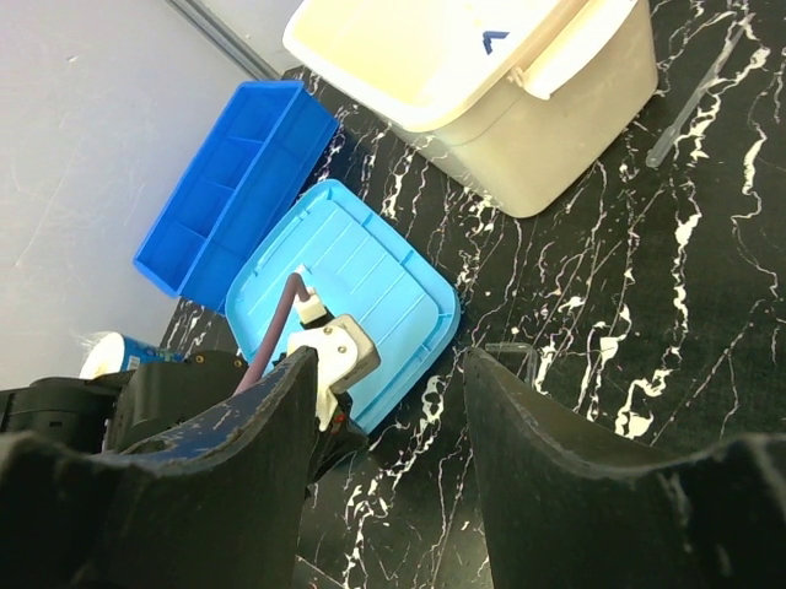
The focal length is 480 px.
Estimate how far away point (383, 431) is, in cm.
46.1
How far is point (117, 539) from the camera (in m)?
0.048
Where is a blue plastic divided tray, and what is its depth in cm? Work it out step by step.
Position in the image: (272, 134)
Opposite edges: (172, 295), (302, 84)
Apparent span = sqrt((302 - 172)^2 + (295 - 84)^2) = 248 px
True span: about 33.7 cm
Depth = focal length * true span / apparent span = 480 * 33.7 / 248 = 65.2 cm
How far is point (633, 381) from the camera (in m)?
0.351
